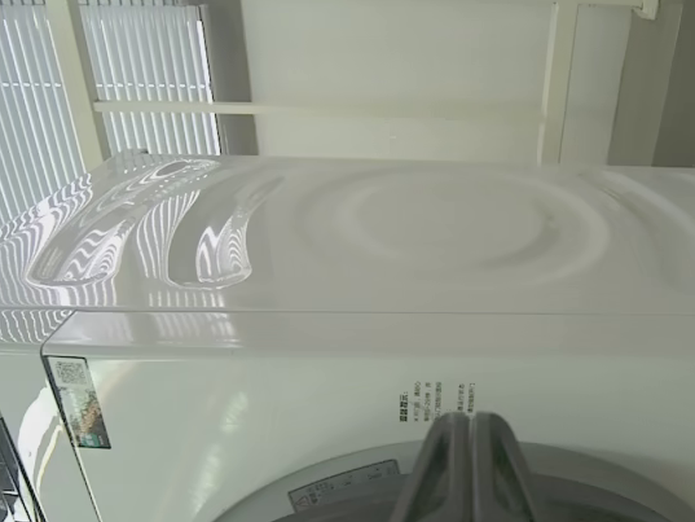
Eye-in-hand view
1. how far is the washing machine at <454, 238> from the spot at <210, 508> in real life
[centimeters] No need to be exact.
29 centimeters
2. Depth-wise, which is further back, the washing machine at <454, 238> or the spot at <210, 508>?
The washing machine at <454, 238>
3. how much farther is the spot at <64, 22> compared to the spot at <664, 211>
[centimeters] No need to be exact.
66 centimeters
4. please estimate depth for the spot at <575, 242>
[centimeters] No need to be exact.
54 centimeters
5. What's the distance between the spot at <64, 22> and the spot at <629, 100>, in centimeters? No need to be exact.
102 centimeters
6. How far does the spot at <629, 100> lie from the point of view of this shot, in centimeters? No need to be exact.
122 centimeters
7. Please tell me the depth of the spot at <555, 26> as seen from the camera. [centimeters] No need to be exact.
117 centimeters
